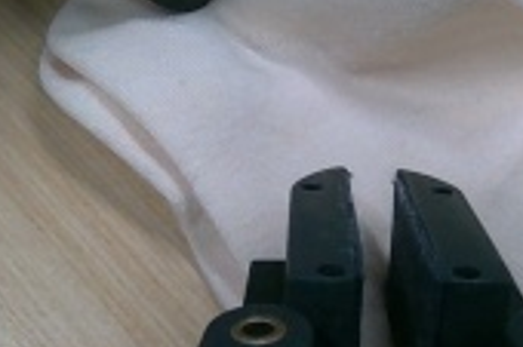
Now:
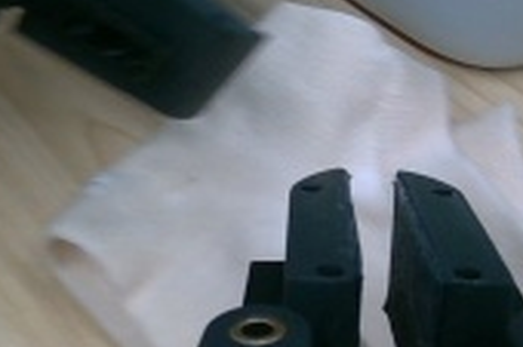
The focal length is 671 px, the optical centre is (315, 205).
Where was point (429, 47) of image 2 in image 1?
out of view
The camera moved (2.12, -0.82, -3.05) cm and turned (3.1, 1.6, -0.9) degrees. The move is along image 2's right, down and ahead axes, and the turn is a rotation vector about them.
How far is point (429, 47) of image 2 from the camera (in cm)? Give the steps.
In image 1: out of view, so can't triangulate
Estimated depth: about 18.9 cm
